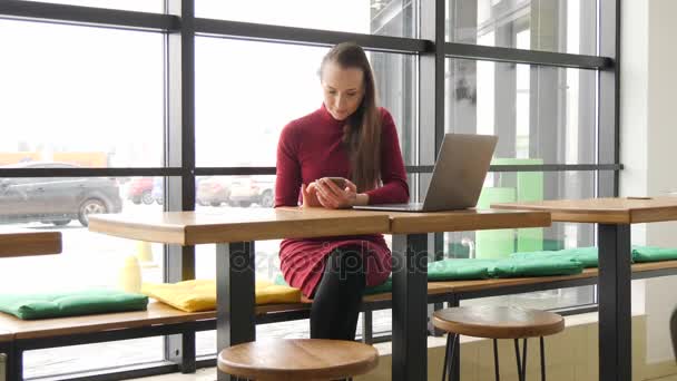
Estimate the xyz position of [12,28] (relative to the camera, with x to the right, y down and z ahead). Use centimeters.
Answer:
(-107, -53, 273)

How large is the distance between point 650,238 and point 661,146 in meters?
0.49

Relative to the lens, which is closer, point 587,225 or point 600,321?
point 600,321

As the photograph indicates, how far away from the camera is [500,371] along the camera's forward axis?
140 inches

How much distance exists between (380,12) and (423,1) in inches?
9.3

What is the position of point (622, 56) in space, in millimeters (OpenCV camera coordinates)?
(1515, -714, 4430)

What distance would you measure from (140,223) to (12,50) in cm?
124

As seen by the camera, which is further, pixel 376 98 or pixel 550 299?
pixel 550 299

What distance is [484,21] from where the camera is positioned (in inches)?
158

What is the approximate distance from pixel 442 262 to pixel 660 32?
1947mm

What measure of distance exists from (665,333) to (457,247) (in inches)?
50.7

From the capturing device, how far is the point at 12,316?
2324 millimetres

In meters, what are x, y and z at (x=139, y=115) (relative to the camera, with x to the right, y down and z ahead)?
(-0.72, -0.27, 3.00)

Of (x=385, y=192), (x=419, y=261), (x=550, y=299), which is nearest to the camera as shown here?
(x=419, y=261)

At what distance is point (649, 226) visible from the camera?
430cm

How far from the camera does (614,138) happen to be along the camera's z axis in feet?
14.5

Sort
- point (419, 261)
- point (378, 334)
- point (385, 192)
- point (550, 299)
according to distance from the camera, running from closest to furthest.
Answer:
point (419, 261), point (385, 192), point (378, 334), point (550, 299)

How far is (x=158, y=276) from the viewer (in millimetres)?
3045

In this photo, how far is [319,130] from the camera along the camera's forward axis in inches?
107

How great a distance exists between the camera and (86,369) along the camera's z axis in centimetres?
290

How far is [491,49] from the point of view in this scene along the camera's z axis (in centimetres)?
393

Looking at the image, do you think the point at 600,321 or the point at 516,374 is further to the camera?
the point at 516,374

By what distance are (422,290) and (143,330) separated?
772 mm
